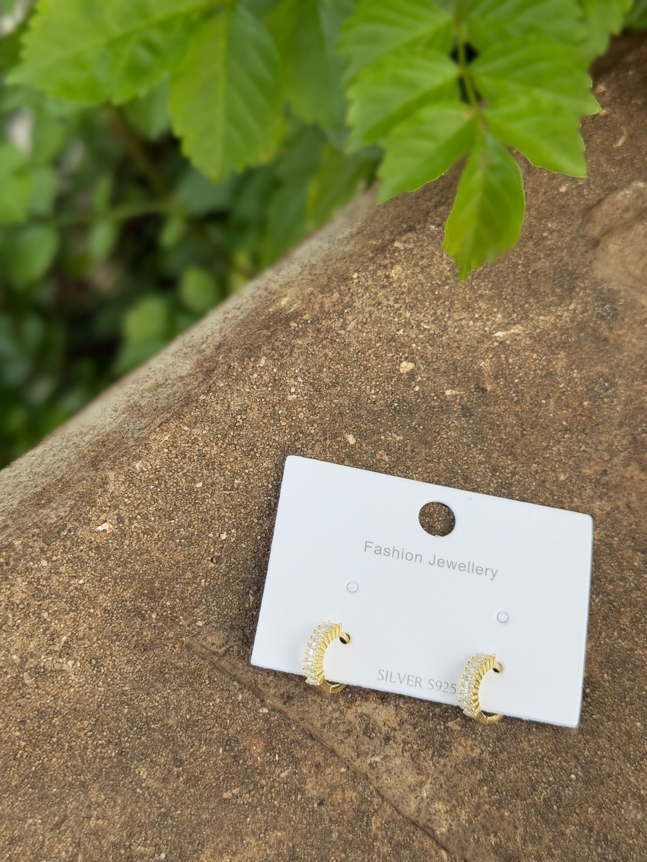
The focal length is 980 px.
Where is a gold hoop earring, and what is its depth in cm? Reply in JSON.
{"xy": [318, 654], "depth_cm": 19.9}
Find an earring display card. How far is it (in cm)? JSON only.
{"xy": [428, 590], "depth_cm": 21.0}
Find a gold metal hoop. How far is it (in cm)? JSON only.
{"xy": [474, 686], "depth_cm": 20.0}
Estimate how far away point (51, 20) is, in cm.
19.8
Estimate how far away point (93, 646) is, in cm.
21.1
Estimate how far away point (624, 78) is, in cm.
24.4
